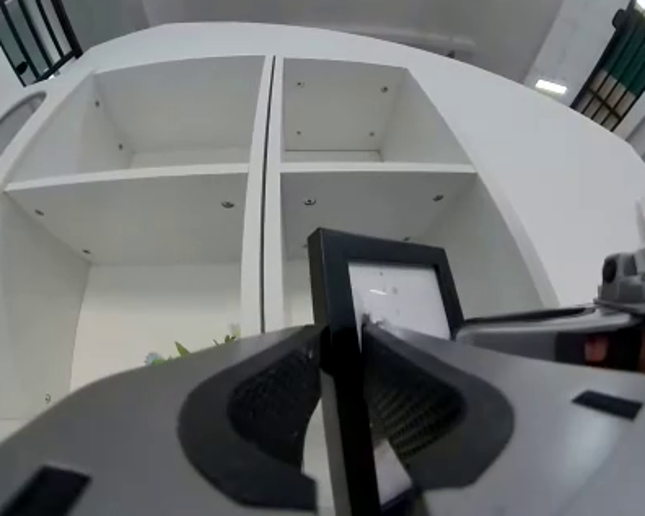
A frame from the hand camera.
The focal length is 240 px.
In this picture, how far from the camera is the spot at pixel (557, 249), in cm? 48.6 centimeters.
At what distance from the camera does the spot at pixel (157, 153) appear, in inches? 20.7 inches.
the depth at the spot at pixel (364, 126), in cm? 51.9 centimeters.
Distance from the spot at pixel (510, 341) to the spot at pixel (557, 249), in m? 0.631 meters.
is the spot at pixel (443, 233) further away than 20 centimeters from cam Yes.
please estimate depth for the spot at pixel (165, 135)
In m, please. 0.488 meters.
